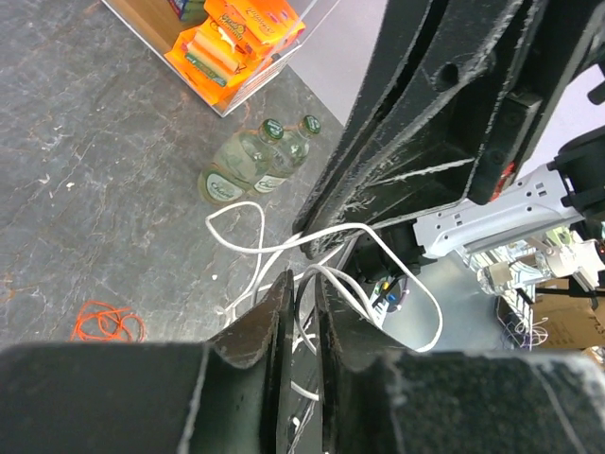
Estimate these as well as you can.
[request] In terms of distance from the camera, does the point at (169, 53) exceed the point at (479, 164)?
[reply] yes
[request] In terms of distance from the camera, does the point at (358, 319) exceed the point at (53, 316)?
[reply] no
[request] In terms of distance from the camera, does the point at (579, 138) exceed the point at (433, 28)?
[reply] yes
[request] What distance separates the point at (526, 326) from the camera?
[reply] 93.5 centimetres
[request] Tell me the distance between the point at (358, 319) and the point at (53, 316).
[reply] 40.0 centimetres
